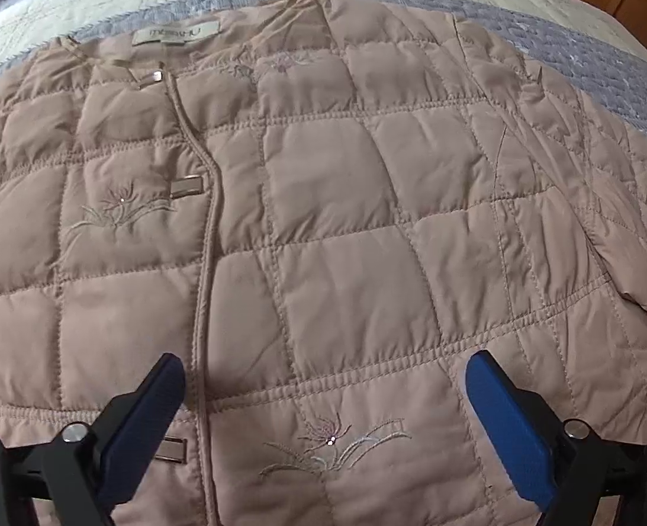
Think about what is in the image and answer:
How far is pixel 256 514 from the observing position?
9.3 centimetres

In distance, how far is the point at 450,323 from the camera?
0.12 metres

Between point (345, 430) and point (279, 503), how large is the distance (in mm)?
32

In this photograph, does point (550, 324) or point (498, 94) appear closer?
point (550, 324)

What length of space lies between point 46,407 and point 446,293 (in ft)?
0.51

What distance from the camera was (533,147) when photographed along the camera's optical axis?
6.46 inches

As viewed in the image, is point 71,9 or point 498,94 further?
point 71,9

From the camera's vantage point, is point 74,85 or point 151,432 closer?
point 151,432

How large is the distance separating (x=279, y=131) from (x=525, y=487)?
15.9 cm

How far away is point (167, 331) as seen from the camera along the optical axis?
0.11 m

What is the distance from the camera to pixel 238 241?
131 millimetres

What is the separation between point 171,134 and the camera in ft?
0.49

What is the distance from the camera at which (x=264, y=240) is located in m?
0.13

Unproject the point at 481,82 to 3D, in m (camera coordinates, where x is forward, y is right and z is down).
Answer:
(0.182, 0.094, -0.107)

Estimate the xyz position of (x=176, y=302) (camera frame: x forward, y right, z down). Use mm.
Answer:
(119, -51, 14)

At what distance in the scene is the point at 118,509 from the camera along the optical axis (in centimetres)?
8.6

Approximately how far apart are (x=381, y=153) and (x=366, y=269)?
0.185ft
